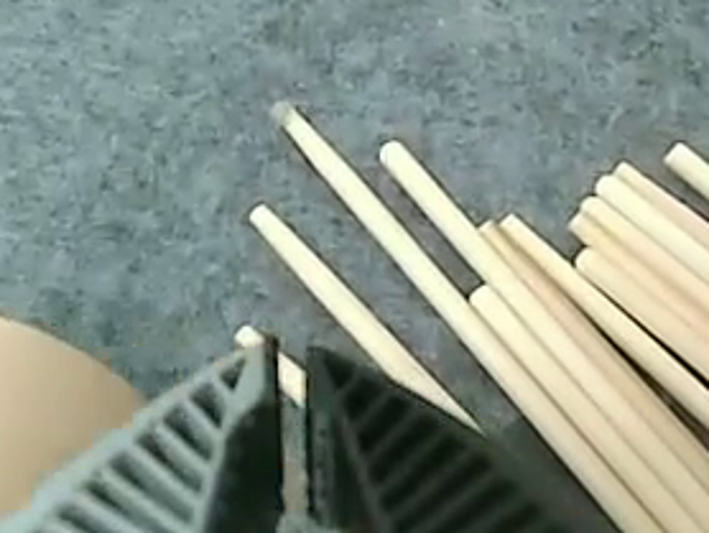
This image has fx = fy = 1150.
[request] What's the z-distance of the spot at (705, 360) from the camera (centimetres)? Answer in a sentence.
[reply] It's roughly 22 cm from the lens.
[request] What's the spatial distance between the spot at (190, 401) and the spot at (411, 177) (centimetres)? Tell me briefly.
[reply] Approximately 12 cm.
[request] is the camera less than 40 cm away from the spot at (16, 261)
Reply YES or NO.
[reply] YES
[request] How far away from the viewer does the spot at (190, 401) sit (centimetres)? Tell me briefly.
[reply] Somewhere near 12 cm.
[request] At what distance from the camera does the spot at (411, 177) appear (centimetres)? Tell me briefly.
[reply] About 23 cm from the camera.
